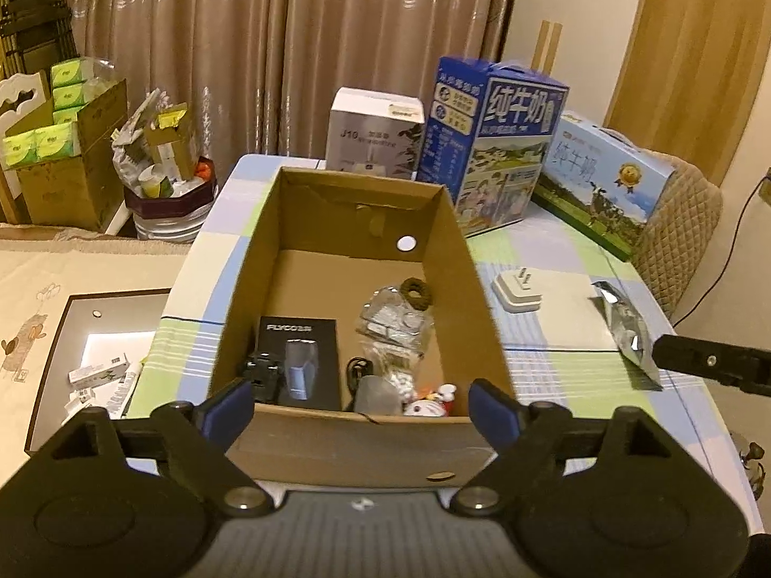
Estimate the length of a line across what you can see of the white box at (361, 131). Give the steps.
Actual size ≈ 13.6 cm
Endpoints: (328, 127), (422, 140)
Size in the image = √((422 − 328)² + (140 − 127)²) = 95 px
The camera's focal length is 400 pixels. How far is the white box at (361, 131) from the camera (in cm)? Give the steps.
Distance from the camera = focal length × actual size ÷ size in the image = 400 × 13.6 ÷ 95 = 57.3 cm
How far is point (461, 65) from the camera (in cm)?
45.9
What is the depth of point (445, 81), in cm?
49.2
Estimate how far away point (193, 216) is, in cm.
110.7
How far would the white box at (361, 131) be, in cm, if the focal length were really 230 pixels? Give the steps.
Distance from the camera = focal length × actual size ÷ size in the image = 230 × 13.6 ÷ 95 = 32.9 cm
